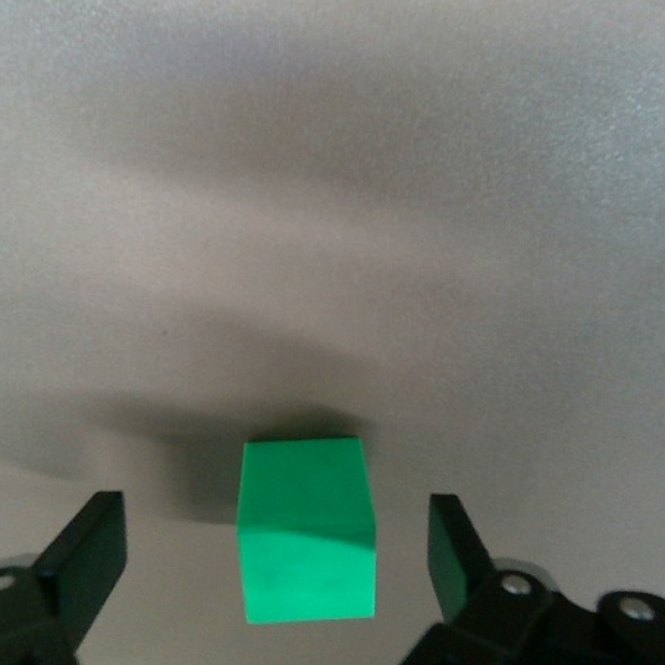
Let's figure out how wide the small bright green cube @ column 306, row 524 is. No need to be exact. 3 centimeters.
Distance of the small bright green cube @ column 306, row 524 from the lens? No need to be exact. 14 centimeters.
